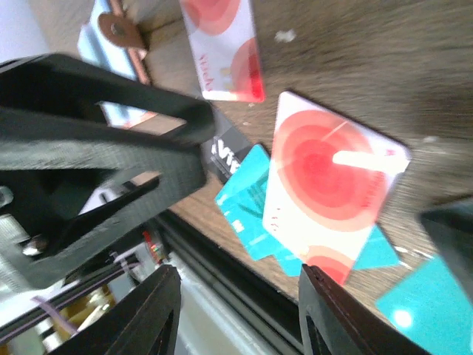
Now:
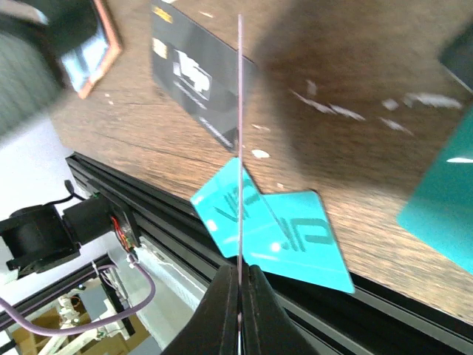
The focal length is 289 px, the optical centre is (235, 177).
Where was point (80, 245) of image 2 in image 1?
[115, 256]
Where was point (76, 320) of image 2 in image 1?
[105, 307]
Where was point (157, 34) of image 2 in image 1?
hidden
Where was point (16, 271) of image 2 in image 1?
[61, 282]
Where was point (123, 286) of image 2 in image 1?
hidden
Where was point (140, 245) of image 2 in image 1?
[168, 259]
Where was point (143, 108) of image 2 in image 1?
hidden
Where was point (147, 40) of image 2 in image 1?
hidden
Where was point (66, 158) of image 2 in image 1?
hidden
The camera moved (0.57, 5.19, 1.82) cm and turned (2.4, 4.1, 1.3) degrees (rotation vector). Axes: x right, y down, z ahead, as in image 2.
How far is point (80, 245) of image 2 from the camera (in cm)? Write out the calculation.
Match in image 1: (115, 256)
Lens distortion: small
Without the rotation = (115, 256) rotated by (-2.4, -4.1, -1.3) degrees = (90, 275)
Parallax in y = 275 − 245 = 30 px
Pixels from centre = 275 − 177 = 98 px
Depth = (focal length × move down − pixels from centre × move ahead) / parallax = (289 × 5.19 − 98 × 1.82) / 30 = (1499.91 − 178.36) / 30 = 1321.55 / 30 = 44.1 cm
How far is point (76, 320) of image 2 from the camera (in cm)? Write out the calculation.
Match in image 1: (105, 307)
Lens distortion: small
Without the rotation = (105, 307) rotated by (-2.4, -4.1, -1.3) degrees = (80, 330)
Parallax in y = 330 − 320 = 10 px
Pixels from centre = 330 − 177 = 153 px
Depth = (focal length × move down − pixels from centre × move ahead) / parallax = (289 × 5.19 − 153 × 1.82) / 10 = (1499.91 − 278.46) / 10 = 1221.45 / 10 = 122.1 cm
